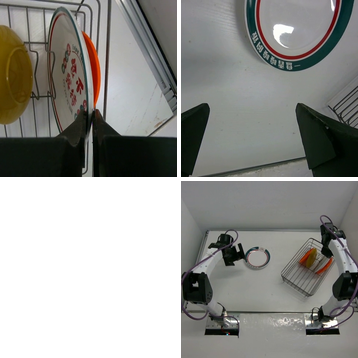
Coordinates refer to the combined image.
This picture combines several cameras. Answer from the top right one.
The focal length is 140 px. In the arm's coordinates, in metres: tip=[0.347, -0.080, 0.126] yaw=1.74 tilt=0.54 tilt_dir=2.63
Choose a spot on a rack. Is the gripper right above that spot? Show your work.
Rack: at (355, 107)
Where the gripper would land: (229, 70)
Error right in the image ≈ 0.388 m
Error up in the image ≈ -0.173 m
Image right, in the arm's axes = (cos(yaw), sin(yaw)) = (cos(1.74), sin(1.74)) = (-0.168, 0.986)
Image up, in the arm's axes = (-sin(yaw), cos(yaw)) = (-0.986, -0.168)
Move = error right * image right + error up * image up = 0.388 * (-0.168, 0.986) + (-0.173) * (-0.986, -0.168) = (0.105, 0.412) m
Goal = tip + move = (0.347, -0.080) + (0.105, 0.412) = (0.452, 0.332) m
Distance to move = sqrt(0.105^2 + 0.412^2) = 0.425 m
Lined up (within 0.02 m)? 0.425 >= 0.02, so no
